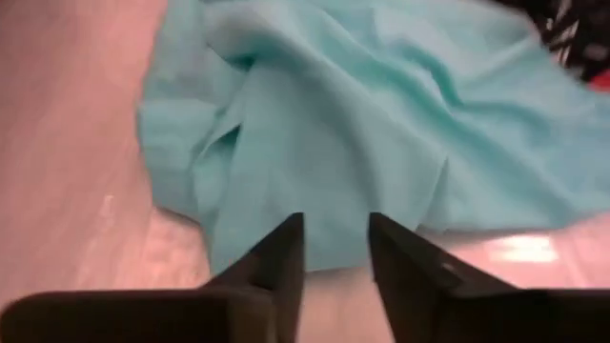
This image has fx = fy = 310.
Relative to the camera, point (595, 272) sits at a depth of 25.6 centimeters.
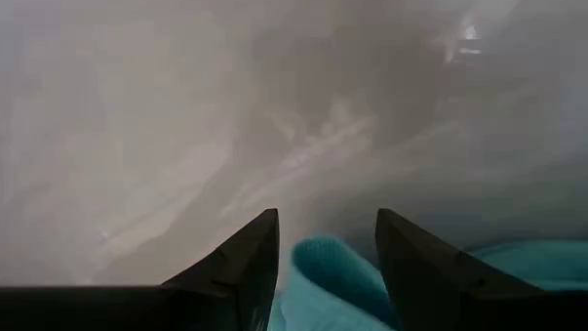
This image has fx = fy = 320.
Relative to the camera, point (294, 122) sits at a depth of 15.3 centimeters.
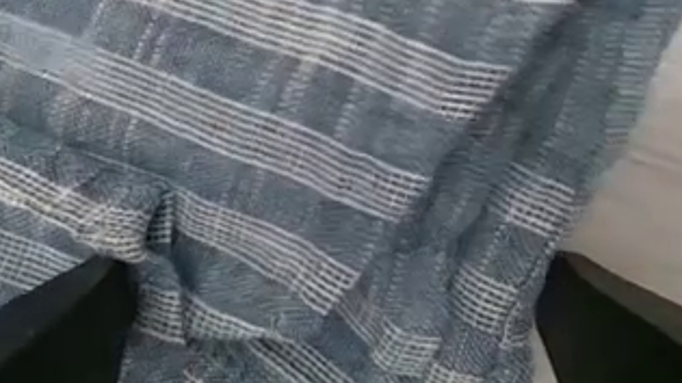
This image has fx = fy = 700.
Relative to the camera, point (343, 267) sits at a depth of 10.3 centimeters.
